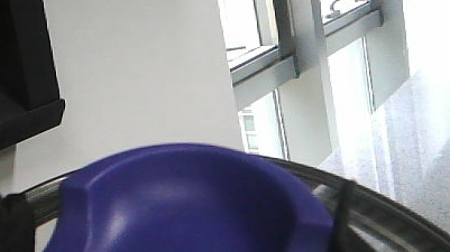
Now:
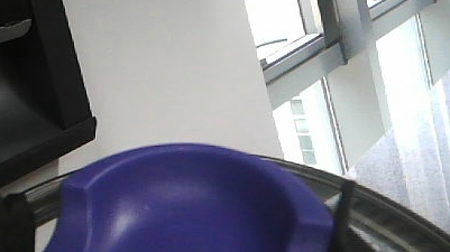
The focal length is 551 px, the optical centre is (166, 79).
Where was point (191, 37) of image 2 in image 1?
[163, 28]
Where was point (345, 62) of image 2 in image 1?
[297, 75]
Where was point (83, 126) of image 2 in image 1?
[50, 108]
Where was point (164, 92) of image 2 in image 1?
[132, 83]
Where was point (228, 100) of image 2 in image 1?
[195, 98]
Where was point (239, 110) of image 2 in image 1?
[206, 109]
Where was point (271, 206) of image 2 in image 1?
on the gripper
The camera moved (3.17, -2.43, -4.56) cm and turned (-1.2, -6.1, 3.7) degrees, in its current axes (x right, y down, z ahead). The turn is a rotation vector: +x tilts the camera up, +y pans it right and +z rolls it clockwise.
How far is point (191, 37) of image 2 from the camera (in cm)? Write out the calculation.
Same point in image 1: (163, 28)
Lens distortion: small
Without the rotation = (163, 28) rotated by (1.2, 6.1, -3.7) degrees = (218, 14)
Shift in x = 218 - 191 = 27 px
Pixels from centre = 218 - 166 = 52 px
Depth = (focal length · move right - pixels from centre · move ahead) / shift = (551 · 3.17 - 52 · (-4.56)) / 27 = (1746.67 - (-237.12)) / 27 = 1983.79 / 27 = 73.5 cm
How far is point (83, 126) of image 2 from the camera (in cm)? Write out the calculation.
Same point in image 1: (50, 108)
Lens distortion: small
Without the rotation = (50, 108) rotated by (1.2, 6.1, -3.7) degrees = (112, 101)
Shift in x = 112 - 83 = 29 px
Pixels from centre = 112 - 166 = -54 px
Depth = (focal length · move right - pixels from centre · move ahead) / shift = (551 · 3.17 - (-54) · (-4.56)) / 29 = (1746.67 - 246.24) / 29 = 1500.43 / 29 = 51.7 cm
